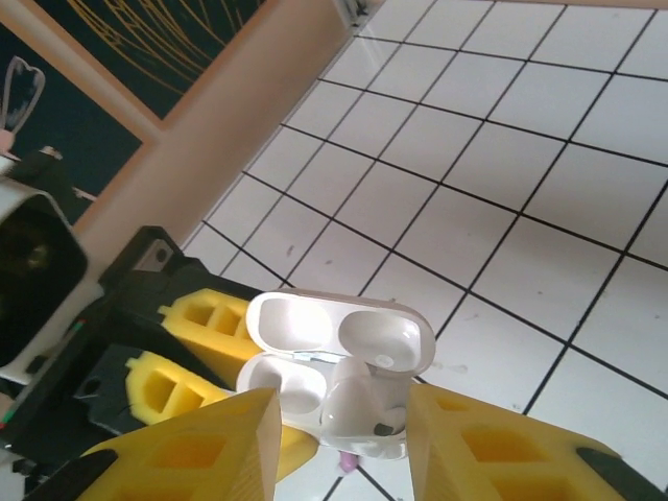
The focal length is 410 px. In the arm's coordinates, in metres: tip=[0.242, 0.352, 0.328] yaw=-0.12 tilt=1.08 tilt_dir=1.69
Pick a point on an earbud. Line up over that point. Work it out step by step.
Earbud: pixel (360, 412)
Going straight down, the gripper lands at: (380, 425)
Gap right in the image ≈ -0.005 m
Gap up in the image ≈ 0.003 m
Image right, in the arm's axes = (cos(yaw), sin(yaw)) = (cos(-0.12), sin(-0.12)) = (0.993, -0.120)
Image up, in the arm's axes = (-sin(yaw), cos(yaw)) = (0.120, 0.993)
Move = gap right * image right + gap up * image up = -0.005 * (0.993, -0.120) + 0.003 * (0.120, 0.993) = (-0.005, 0.004) m
Target = tip + move = (0.242, 0.352) + (-0.005, 0.004) = (0.237, 0.356) m
Distance to move = sqrt((-0.005)^2 + 0.004^2) = 0.006 m
Lined up already (within 0.02 m)? 0.006 < 0.02, so yes
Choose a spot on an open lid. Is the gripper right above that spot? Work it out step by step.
Open lid: pixel (339, 334)
Going straight down, the gripper lands at: (380, 425)
Gap right in the image ≈ -0.010 m
Gap up in the image ≈ 0.026 m
Image right, in the arm's axes = (cos(yaw), sin(yaw)) = (cos(-0.12), sin(-0.12)) = (0.993, -0.120)
Image up, in the arm's axes = (-sin(yaw), cos(yaw)) = (0.120, 0.993)
Move = gap right * image right + gap up * image up = -0.010 * (0.993, -0.120) + 0.026 * (0.120, 0.993) = (-0.007, 0.027) m
Target = tip + move = (0.242, 0.352) + (-0.007, 0.027) = (0.235, 0.379) m
Distance to move = sqrt((-0.007)^2 + 0.027^2) = 0.028 m
Lined up (within 0.02 m)? 0.028 >= 0.02, so no
